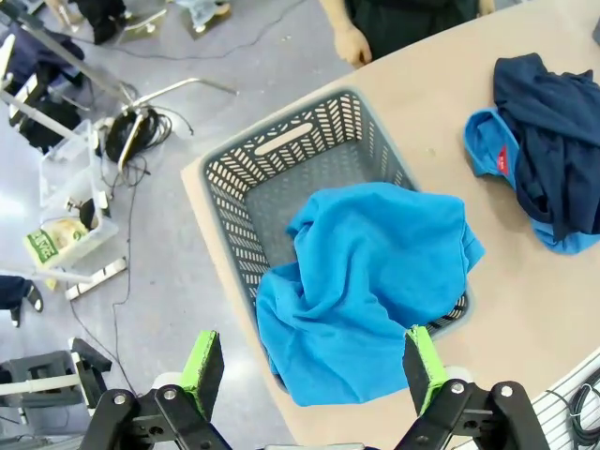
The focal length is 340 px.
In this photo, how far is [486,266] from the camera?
1.392ft

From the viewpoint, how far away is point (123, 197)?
166.2 centimetres

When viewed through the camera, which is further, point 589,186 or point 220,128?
point 220,128

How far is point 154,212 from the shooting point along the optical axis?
158.9 cm

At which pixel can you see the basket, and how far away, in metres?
[281, 150], 0.458 metres

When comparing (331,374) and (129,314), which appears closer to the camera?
(331,374)

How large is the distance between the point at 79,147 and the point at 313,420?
2.108 metres

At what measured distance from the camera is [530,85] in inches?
15.14

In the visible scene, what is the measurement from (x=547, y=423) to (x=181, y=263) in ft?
4.860

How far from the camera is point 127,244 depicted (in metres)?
1.595

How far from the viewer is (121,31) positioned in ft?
6.689

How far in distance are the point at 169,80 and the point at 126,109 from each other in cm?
37.2

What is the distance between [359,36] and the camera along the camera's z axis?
2.165 feet

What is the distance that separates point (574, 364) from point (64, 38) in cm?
286.2

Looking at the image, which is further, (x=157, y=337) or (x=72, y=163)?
(x=72, y=163)

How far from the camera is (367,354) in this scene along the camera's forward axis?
289mm

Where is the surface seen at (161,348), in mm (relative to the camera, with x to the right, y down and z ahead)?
(-655, 573, 1437)

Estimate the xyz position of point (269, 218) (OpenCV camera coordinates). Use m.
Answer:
(-0.047, -0.011, 0.504)
